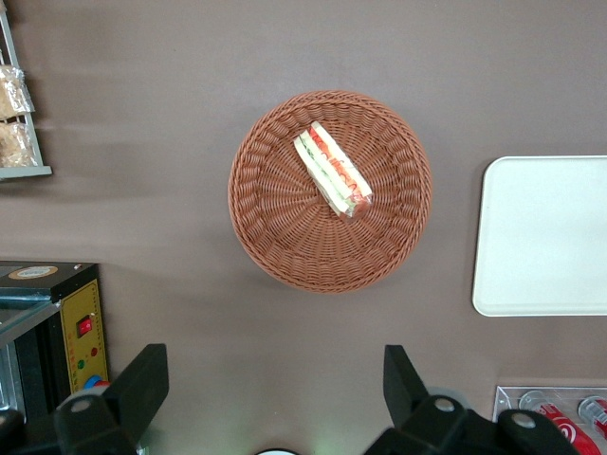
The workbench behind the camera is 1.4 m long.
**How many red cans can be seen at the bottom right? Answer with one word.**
Two

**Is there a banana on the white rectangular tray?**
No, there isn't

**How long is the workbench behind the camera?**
1.4 m

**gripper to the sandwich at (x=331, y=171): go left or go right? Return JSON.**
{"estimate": "right"}

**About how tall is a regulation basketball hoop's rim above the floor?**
The rim is about 3.05 metres (10 feet) above the floor.

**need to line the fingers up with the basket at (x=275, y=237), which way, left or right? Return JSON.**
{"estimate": "left"}

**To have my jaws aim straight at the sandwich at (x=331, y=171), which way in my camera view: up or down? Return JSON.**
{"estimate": "up"}

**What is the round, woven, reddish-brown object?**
A wicker basket

